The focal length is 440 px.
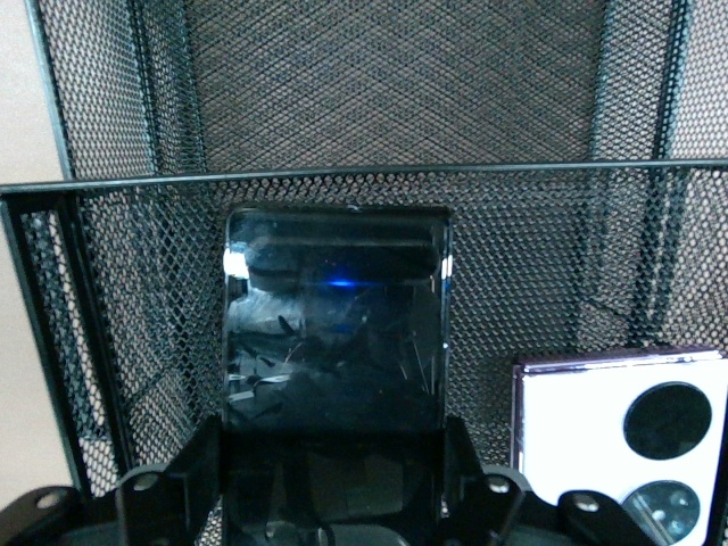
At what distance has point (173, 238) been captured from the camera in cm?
20.9

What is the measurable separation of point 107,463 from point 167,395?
0.050 meters

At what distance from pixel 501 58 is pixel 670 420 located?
0.672ft

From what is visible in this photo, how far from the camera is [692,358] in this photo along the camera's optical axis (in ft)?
0.504

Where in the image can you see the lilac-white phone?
(620, 438)

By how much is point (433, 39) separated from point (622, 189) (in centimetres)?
13.9

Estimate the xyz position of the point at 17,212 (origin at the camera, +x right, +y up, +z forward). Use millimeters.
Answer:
(-93, 17, 116)

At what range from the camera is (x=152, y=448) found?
0.185 metres

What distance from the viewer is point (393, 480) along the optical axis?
0.133m

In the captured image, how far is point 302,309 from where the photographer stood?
0.130 m

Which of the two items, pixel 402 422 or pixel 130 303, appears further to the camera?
pixel 130 303

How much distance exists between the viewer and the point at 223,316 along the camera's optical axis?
0.436ft

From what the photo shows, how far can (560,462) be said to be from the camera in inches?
6.35

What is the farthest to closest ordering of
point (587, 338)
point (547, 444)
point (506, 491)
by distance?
1. point (587, 338)
2. point (547, 444)
3. point (506, 491)

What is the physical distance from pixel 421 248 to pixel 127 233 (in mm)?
111

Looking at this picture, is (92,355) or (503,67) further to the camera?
(503,67)

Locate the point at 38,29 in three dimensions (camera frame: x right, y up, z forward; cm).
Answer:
(-9.3, 7.0, 12.4)

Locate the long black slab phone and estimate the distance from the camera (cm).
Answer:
(334, 331), 13.1 cm

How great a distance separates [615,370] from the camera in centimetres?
15.3
